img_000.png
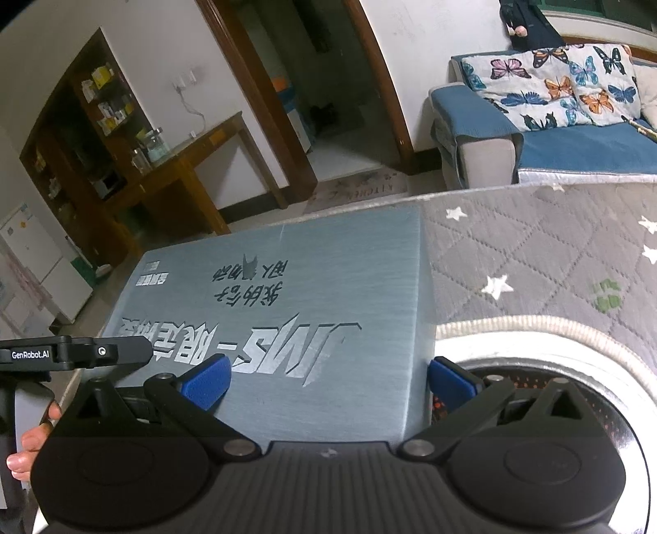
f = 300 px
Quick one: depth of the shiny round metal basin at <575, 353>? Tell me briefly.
151 mm or so.
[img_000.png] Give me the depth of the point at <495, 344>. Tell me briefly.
187 mm, roughly.
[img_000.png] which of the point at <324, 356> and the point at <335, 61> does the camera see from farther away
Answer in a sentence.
The more distant is the point at <335, 61>.
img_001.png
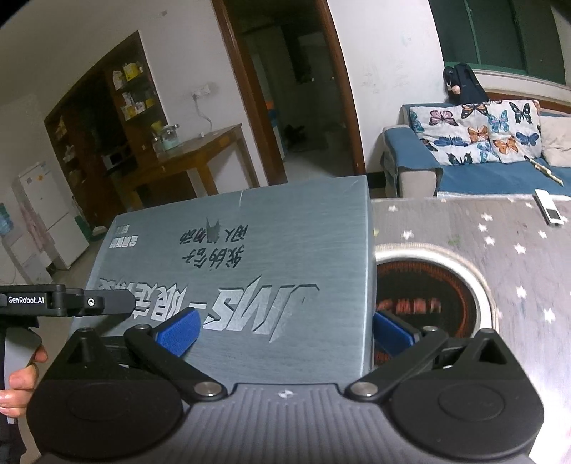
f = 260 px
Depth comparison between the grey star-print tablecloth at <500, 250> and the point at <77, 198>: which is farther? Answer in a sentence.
It's the point at <77, 198>.
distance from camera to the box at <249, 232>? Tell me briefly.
159 mm.
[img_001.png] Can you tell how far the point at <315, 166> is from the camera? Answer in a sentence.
The depth is 2961 mm.
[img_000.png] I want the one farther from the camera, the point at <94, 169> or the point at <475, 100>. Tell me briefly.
Farther: the point at <94, 169>
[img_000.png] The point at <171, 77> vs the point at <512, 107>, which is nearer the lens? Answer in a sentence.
The point at <512, 107> is in front.
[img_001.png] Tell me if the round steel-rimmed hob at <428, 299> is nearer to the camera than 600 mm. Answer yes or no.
yes
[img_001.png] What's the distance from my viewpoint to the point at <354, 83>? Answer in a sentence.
I'd estimate 1675 mm.
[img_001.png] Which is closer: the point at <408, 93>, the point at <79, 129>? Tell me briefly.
The point at <408, 93>, I think.
